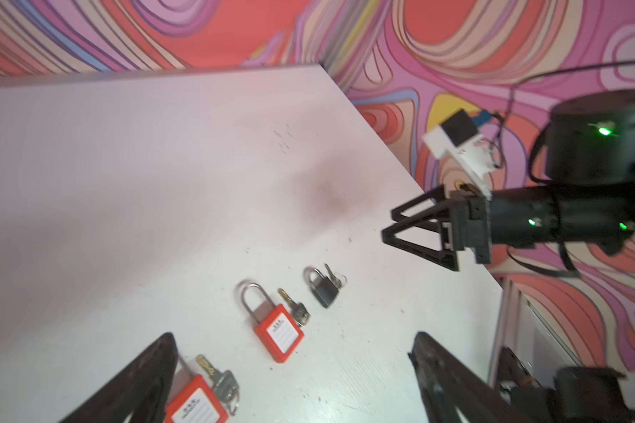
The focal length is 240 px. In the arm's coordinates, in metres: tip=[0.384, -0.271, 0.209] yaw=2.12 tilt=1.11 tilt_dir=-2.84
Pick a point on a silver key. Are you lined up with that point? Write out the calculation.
Silver key: pixel (225, 387)
Going straight down, the gripper lands at: (202, 369)
Gap right in the image ≈ 0.026 m
Gap up in the image ≈ -0.015 m
Image right, in the arm's axes = (cos(yaw), sin(yaw)) = (cos(2.12), sin(2.12)) = (-0.522, 0.853)
Image up, in the arm's axes = (-sin(yaw), cos(yaw)) = (-0.853, -0.522)
Move = gap right * image right + gap up * image up = 0.026 * (-0.522, 0.853) + (-0.015) * (-0.853, -0.522) = (-0.001, 0.030) m
New position = tip + move = (0.384, -0.271) + (-0.001, 0.030) = (0.383, -0.241) m
Distance to move = sqrt((-0.001)^2 + 0.030^2) = 0.030 m
Lined up (within 0.02 m)? 0.030 >= 0.02, so no
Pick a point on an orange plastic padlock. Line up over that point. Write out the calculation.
Orange plastic padlock: pixel (278, 332)
Going straight down, the gripper lands at: (202, 369)
Gap right in the image ≈ 0.073 m
Gap up in the image ≈ 0.034 m
Image right, in the arm's axes = (cos(yaw), sin(yaw)) = (cos(2.12), sin(2.12)) = (-0.522, 0.853)
Image up, in the arm's axes = (-sin(yaw), cos(yaw)) = (-0.853, -0.522)
Move = gap right * image right + gap up * image up = 0.073 * (-0.522, 0.853) + 0.034 * (-0.853, -0.522) = (-0.067, 0.045) m
New position = tip + move = (0.384, -0.271) + (-0.067, 0.045) = (0.317, -0.226) m
Distance to move = sqrt((-0.067)^2 + 0.045^2) = 0.081 m
Lined up to begin with (within 0.02 m)? 0.081 >= 0.02, so no
